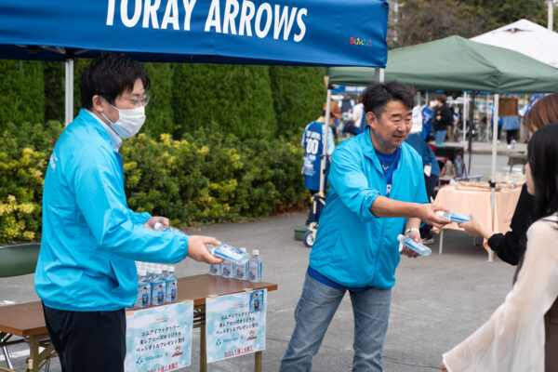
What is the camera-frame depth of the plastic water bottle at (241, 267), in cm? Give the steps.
Opposite edges: (242, 247), (240, 279)
Actual span parallel to the image plane ~ 20.4 cm
Apparent span = sqrt((242 - 240)**2 + (279 - 247)**2) = 32 px
Focal length ~ 730 px
Distance from the camera = focal length * actual span / apparent span = 730 * 20.4 / 32 = 465.4 cm
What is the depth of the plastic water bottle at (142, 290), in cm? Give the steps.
Opposite edges: (144, 267), (138, 308)
Actual span parallel to the image plane ~ 21.3 cm
Apparent span = sqrt((144 - 138)**2 + (308 - 267)**2) = 41 px
Distance from the camera = focal length * actual span / apparent span = 730 * 21.3 / 41 = 379.2 cm
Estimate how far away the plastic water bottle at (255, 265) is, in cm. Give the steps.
Opposite edges: (255, 249), (255, 282)
Actual span parallel to the image plane ~ 20.8 cm
Apparent span = 282 - 249 = 33 px
Distance from the camera = focal length * actual span / apparent span = 730 * 20.8 / 33 = 460.1 cm
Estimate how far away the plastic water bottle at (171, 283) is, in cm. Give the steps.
Opposite edges: (171, 265), (171, 302)
Actual span parallel to the image plane ~ 20.4 cm
Apparent span = 302 - 265 = 37 px
Distance from the camera = focal length * actual span / apparent span = 730 * 20.4 / 37 = 402.5 cm
